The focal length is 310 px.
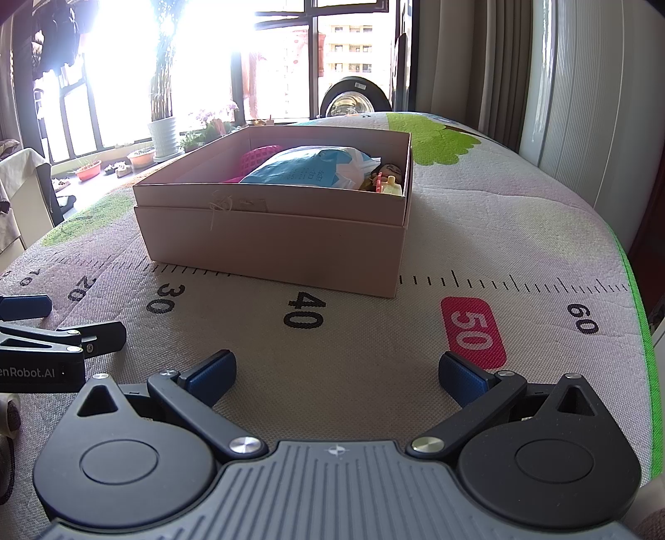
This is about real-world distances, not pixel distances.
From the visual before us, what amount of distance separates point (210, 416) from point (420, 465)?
49 millimetres

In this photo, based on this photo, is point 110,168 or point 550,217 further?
point 110,168

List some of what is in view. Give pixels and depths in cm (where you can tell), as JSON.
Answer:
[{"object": "pale pink cardboard box", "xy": [270, 245], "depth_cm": 18.7}, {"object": "magenta mesh basket", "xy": [256, 160]}, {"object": "blue plastic packet", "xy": [308, 166], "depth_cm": 20.1}, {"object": "small figure toy", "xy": [387, 179]}]

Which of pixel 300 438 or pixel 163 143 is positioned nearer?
pixel 300 438

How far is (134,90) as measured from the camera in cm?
217.8

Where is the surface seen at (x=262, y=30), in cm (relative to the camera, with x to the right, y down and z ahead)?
(-64.0, -212.3, 191.9)

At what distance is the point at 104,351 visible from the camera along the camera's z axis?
13.5 centimetres

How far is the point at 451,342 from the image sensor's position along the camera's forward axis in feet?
0.542

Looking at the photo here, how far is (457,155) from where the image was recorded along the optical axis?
400 millimetres

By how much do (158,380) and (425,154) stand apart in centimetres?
43.5

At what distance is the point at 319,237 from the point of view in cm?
17.7

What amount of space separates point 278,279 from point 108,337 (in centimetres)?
11.7

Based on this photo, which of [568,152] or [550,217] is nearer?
[550,217]

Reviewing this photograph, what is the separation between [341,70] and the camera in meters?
2.083

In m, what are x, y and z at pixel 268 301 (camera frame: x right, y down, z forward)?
(-0.044, 0.012, 0.193)

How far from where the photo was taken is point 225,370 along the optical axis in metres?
0.125

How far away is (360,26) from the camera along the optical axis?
1800 mm

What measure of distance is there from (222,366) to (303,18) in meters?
2.709
